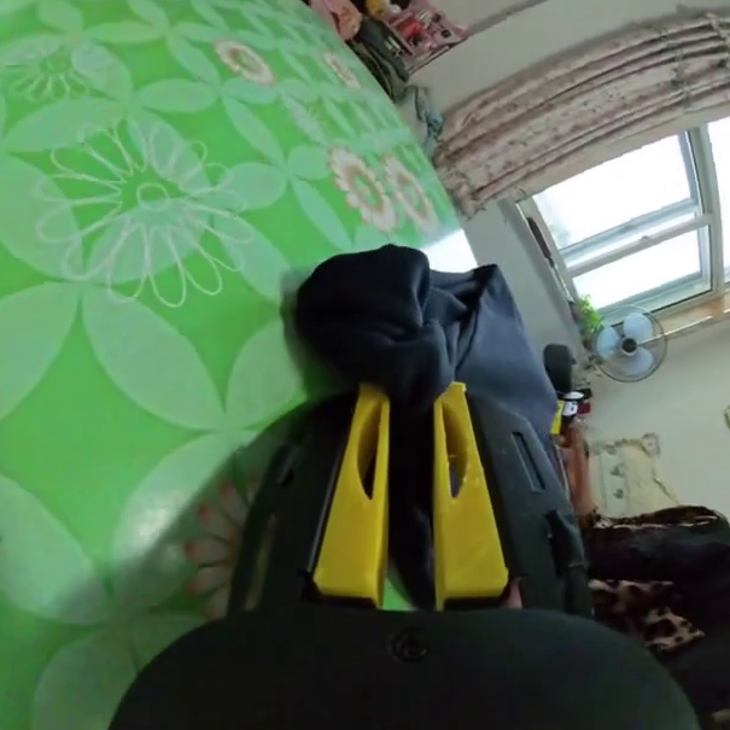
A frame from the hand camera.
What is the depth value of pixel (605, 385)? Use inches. Roughly 142.1in.
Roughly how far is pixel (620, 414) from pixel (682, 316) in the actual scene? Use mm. Roughly 1500mm in a straight line.
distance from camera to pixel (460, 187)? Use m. Approximately 2.163m.
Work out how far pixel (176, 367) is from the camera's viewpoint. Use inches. Its depth is about 6.0in.
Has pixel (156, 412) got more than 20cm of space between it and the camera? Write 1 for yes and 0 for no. 0
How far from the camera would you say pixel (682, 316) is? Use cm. Approximately 298.5cm.
